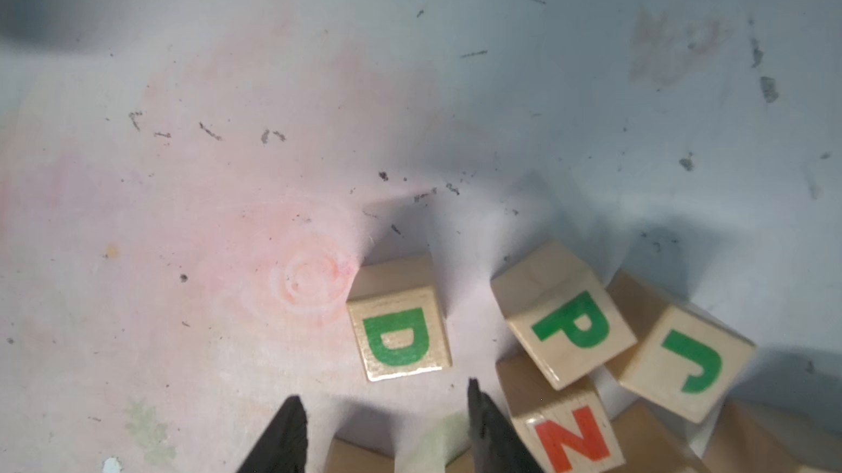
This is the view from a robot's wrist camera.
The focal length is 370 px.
The alignment correction needed for the pale wooden letter block seen at [563, 425] in the end effector's frame is 2.3 inches right and 1.2 inches down.
In camera coordinates, the pale wooden letter block seen at [563, 425] has a depth of 4.8 inches.
